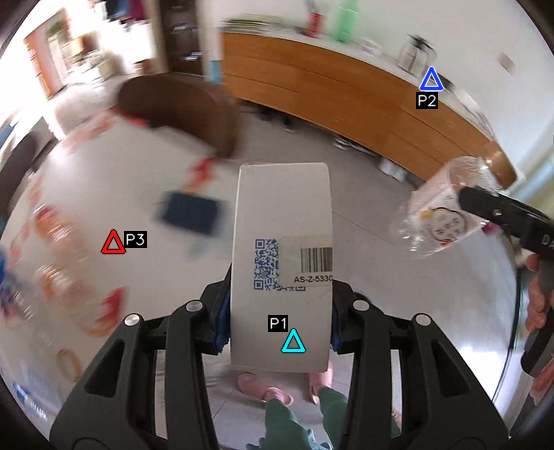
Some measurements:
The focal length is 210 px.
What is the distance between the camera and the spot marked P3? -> 27.6 cm.
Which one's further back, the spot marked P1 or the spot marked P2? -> The spot marked P2.
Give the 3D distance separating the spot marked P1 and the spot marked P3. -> 34.3 cm.
